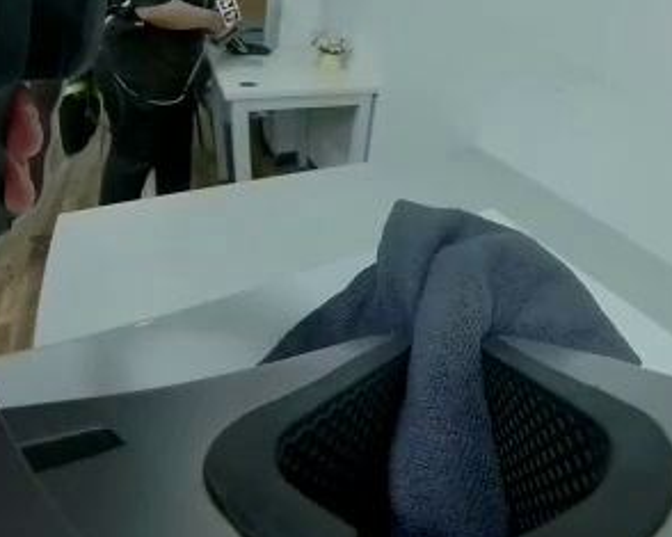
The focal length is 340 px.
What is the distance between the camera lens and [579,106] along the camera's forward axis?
561 mm

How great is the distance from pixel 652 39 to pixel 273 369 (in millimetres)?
769

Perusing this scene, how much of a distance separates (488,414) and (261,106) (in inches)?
49.88

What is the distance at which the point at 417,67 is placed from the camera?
101.6 centimetres

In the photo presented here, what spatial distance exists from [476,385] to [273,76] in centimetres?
143.3

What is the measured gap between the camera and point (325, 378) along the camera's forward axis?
0.091 m

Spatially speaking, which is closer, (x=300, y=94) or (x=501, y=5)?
(x=501, y=5)

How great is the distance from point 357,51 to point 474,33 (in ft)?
2.381

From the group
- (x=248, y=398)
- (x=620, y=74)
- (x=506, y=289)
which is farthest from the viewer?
(x=620, y=74)

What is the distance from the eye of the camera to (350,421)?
0.091 meters

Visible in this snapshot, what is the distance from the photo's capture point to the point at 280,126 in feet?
6.629

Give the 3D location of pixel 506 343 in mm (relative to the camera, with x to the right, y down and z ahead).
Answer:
(49, 25, 97)

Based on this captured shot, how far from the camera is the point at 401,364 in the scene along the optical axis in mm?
107

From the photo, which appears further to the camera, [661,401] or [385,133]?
[385,133]

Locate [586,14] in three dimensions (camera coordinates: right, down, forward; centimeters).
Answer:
(50.0, -51.4, 45.2)

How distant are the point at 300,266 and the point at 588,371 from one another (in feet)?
1.564

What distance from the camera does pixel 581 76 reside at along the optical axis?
0.525 m

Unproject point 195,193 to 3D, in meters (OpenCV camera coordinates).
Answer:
(-0.264, -0.127, 0.649)

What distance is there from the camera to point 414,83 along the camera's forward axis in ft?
3.456

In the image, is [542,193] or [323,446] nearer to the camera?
[323,446]

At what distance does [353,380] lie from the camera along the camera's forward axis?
3.54 inches

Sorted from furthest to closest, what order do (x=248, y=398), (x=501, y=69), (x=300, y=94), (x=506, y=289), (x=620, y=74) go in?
(x=300, y=94), (x=501, y=69), (x=620, y=74), (x=506, y=289), (x=248, y=398)

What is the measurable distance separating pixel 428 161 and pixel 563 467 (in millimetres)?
810
